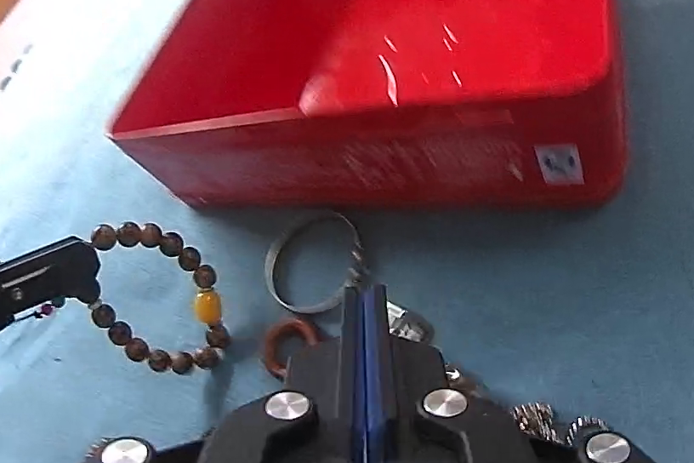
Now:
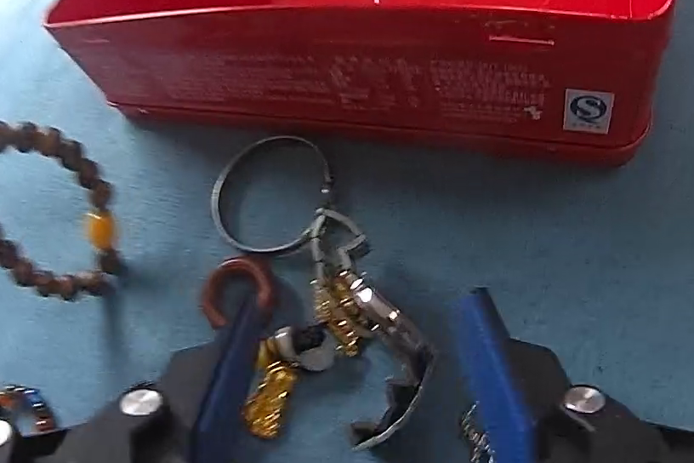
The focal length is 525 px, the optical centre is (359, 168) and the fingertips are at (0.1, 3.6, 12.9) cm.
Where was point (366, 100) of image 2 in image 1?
[379, 177]
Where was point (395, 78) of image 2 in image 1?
[397, 159]
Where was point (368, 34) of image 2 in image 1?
[369, 128]
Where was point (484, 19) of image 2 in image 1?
[448, 104]
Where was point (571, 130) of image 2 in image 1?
[550, 181]
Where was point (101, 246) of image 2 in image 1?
[209, 323]
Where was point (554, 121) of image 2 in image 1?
[535, 176]
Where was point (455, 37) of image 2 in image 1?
[436, 123]
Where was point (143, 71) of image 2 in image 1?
[199, 169]
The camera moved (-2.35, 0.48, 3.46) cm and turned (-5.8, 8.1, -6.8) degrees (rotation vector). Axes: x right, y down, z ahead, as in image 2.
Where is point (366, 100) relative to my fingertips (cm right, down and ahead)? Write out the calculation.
In image 1: (379, 177)
Lens distortion: small
With the camera's turn undone = (379, 177) rotated by (5.8, -8.1, 6.8) degrees = (307, 122)
Parallax in x = 307 - 366 = -59 px
Pixels from centre = 307 - 359 = -52 px
Depth = (focal length * move right - pixels from centre * move ahead) / parallax = (525 * (-2.35) - (-52) * 3.46) / (-59) = (-1233.75 - (-179.92)) / (-59) = -1053.83 / (-59) = 17.9 cm
Right of the camera = (x - centre x) * depth / focal length = (366 - 359) * 17.9 / 525 = 0.2 cm
Down from the camera = (y - centre y) * depth / focal length = (100 - 168) * 17.9 / 525 = -2.3 cm
Offset = (right, down, depth) - fingertips = (0.2, -2.3, 17.9) - (0.1, 3.6, 12.9) = (0.1, -5.9, 5.0) cm
If I closed now, would that point be between the fingertips? no
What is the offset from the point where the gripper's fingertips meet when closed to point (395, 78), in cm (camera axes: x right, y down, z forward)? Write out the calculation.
In image 1: (397, 159)
Lens distortion: small
With the camera's turn undone = (397, 159) rotated by (5.8, -8.1, 6.8) degrees = (327, 106)
Parallax in x = 327 - 395 = -68 px
Pixels from centre = 327 - 359 = -32 px
Depth = (focal length * move right - pixels from centre * move ahead) / parallax = (525 * (-2.35) - (-32) * 3.46) / (-68) = (-1233.75 - (-110.72)) / (-68) = -1123.03 / (-68) = 16.5 cm
Right of the camera = (x - centre x) * depth / focal length = (395 - 359) * 16.5 / 525 = 1.1 cm
Down from the camera = (y - centre y) * depth / focal length = (78 - 168) * 16.5 / 525 = -2.8 cm
Offset = (right, down, depth) - fingertips = (1.1, -2.8, 16.5) - (0.1, 3.6, 12.9) = (1.0, -6.4, 3.6) cm
If I closed now, would that point be between the fingertips? no
